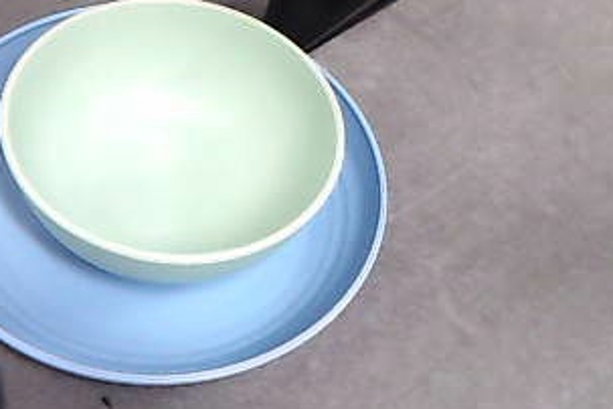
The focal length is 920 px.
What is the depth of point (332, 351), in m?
0.391
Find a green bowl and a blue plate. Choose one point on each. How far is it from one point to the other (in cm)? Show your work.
Green bowl: at (172, 138), depth ≈ 43.2 cm
Blue plate: at (92, 322), depth ≈ 36.9 cm
Gap across the image ≈ 7.8 cm
Depth gap = 43.2 - 36.9 = 6.3 cm
Total distance = sqrt(gap across the image^2 + depth gap^2) = sqrt(7.8^2 + 6.3^2) = 10.0 cm
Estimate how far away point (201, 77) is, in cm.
44.2
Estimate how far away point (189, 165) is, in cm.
42.5
